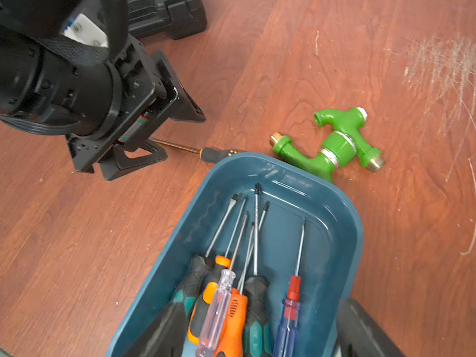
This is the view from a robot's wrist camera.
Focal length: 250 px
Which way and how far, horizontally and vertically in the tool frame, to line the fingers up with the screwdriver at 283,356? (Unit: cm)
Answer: The in-plane displacement from the gripper axis to the screwdriver at 283,356 amounts to 1.5 cm to the right and 15.5 cm down.
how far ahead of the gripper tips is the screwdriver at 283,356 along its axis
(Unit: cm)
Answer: Along the gripper's pointing direction, the screwdriver at 283,356 lies ahead of the fingertips by 7.5 cm.
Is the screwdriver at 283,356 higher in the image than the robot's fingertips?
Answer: No.
